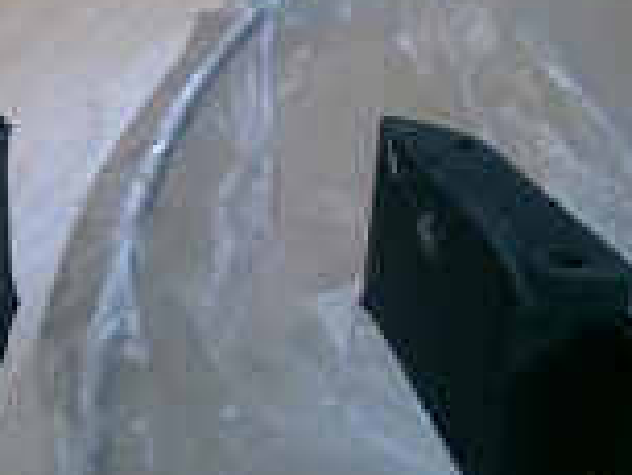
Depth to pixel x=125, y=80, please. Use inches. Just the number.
11.0

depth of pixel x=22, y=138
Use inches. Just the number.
10.3

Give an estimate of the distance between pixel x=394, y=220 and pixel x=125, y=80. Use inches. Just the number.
7.8

